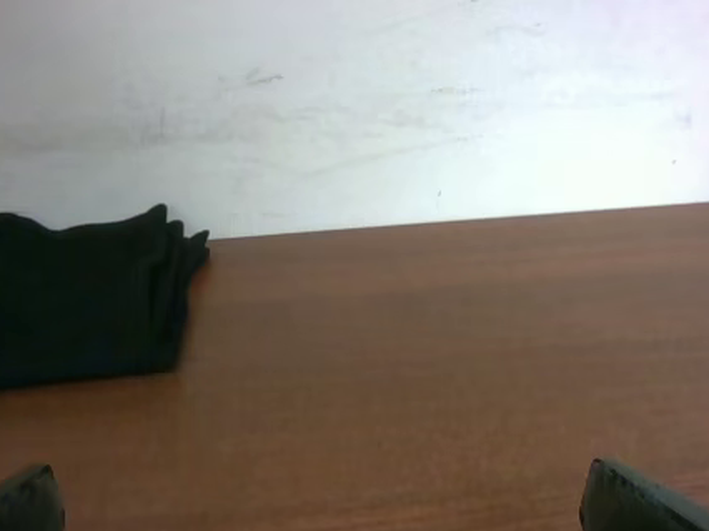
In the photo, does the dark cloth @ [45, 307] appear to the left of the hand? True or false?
true
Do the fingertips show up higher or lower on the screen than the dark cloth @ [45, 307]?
lower
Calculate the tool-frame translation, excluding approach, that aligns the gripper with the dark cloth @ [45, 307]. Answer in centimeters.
24.6 left, 14.0 down
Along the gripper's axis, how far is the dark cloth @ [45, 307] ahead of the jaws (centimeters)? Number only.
34.9
